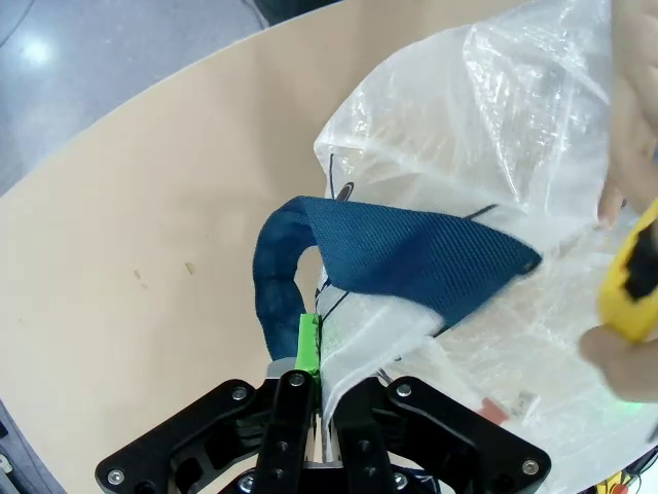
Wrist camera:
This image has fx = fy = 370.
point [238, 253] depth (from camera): 0.362 meters.
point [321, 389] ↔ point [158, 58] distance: 1.411 meters.
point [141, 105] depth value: 0.331 meters.
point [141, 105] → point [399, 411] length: 0.384 meters.
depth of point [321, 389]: 0.115 meters.
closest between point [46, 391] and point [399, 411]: Point [399, 411].
